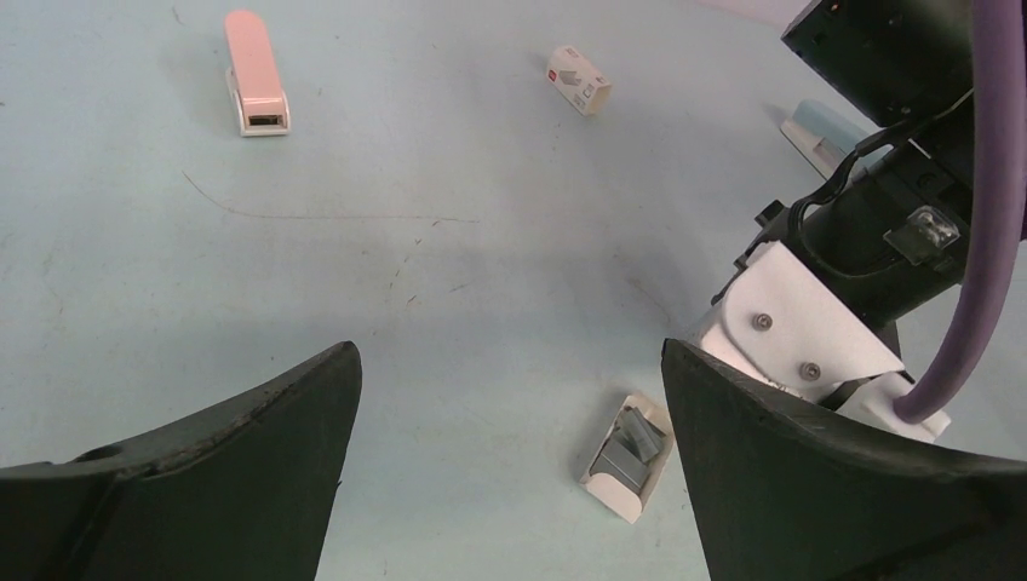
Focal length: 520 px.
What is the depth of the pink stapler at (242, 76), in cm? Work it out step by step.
Real span ≈ 2.9 cm
Edge pixels: (226, 81), (274, 68)
Span in pixels = sqrt((274 - 226)^2 + (81 - 68)^2) = 50 px
Distance = focal length * real span / span in pixels = 520 * 2.9 / 50 = 30.2 cm
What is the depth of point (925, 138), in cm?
19.0
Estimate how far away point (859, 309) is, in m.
0.210
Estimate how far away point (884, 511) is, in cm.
6.0
